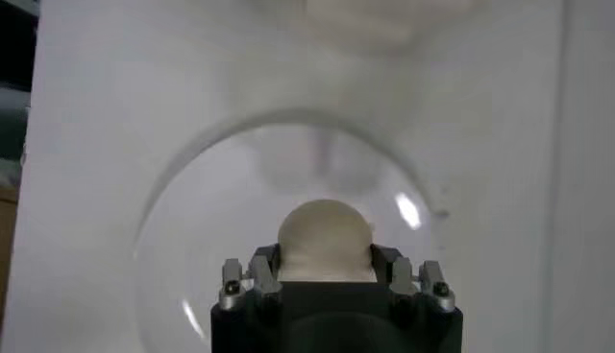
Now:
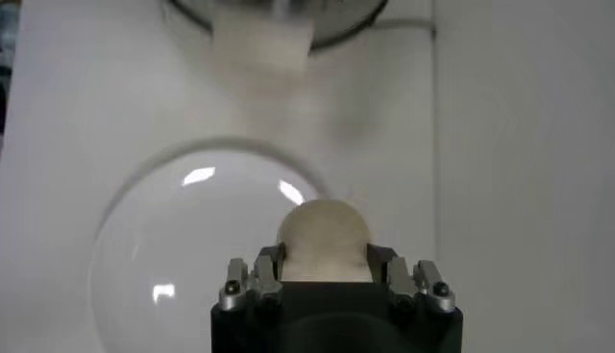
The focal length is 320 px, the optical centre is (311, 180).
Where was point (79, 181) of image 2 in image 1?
[112, 163]
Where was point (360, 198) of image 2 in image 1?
[458, 191]
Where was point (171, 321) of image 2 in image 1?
hidden
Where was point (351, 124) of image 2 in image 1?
[449, 95]
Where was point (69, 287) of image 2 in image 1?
[105, 293]
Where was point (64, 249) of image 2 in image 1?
[98, 248]
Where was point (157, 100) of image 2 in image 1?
[207, 58]
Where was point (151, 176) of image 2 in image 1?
[202, 159]
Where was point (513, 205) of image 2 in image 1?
out of view
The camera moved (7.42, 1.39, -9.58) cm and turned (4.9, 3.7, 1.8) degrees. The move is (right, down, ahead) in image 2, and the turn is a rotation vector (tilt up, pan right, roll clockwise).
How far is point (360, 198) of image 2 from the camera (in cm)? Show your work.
Match in image 1: (458, 191)
Lens distortion: small
With the camera's turn undone = (458, 191) rotated by (-4.9, -3.7, -1.8) degrees = (435, 214)
Parallax in x = 435 - 360 = 75 px
Pixels from centre = 435 - 311 = 124 px
Depth = (focal length · move right - pixels from centre · move ahead) / parallax = (320 · 7.42 - 124 · (-9.58)) / 75 = (2374.4 - (-1187.92)) / 75 = 3562.32 / 75 = 47.5 cm
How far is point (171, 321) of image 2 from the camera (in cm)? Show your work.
Match in image 1: hidden, so can't triangulate
Depth ≈ 39.5 cm
